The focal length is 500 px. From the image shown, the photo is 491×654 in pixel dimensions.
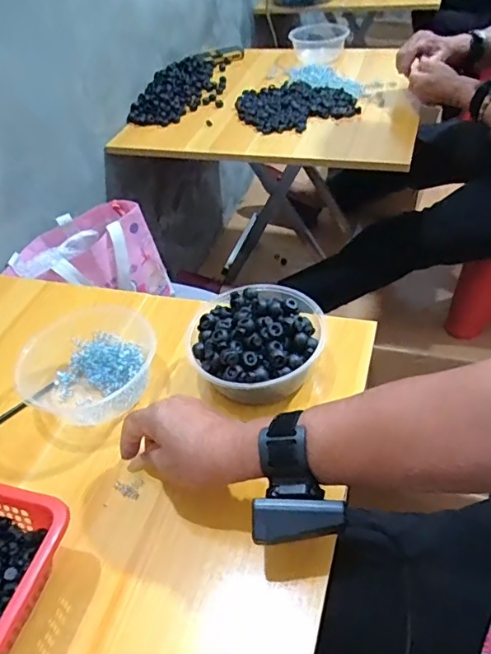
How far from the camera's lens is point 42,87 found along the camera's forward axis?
836 millimetres

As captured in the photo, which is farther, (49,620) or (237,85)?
(237,85)

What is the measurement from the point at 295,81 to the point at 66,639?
3.573 feet

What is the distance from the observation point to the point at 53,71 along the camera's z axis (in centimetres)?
85.2

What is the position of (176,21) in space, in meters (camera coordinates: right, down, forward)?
(-0.156, -0.695, 1.168)

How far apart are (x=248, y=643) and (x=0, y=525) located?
0.705 feet

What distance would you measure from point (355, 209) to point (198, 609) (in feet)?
4.074

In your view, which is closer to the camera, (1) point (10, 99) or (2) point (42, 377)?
(2) point (42, 377)

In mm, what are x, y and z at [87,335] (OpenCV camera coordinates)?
(-182, 10, 581)

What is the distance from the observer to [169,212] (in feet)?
4.295

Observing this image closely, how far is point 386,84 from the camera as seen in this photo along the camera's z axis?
3.460 ft

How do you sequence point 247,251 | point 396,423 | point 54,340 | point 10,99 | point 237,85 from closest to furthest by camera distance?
point 396,423, point 54,340, point 10,99, point 237,85, point 247,251

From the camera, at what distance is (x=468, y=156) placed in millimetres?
1157

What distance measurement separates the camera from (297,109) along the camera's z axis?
1.007 m

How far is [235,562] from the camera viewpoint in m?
0.403

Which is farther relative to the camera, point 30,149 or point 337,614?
point 30,149

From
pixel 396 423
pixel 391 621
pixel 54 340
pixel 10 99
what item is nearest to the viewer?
pixel 396 423

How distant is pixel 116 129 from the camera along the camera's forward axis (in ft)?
3.391

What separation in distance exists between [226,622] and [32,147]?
0.769 meters

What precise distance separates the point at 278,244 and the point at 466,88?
72.7 centimetres

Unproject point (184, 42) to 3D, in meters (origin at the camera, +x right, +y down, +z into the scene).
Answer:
(-0.144, -0.678, 1.220)

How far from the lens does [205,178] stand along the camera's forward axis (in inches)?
55.32

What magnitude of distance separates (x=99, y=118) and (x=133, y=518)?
0.804 m
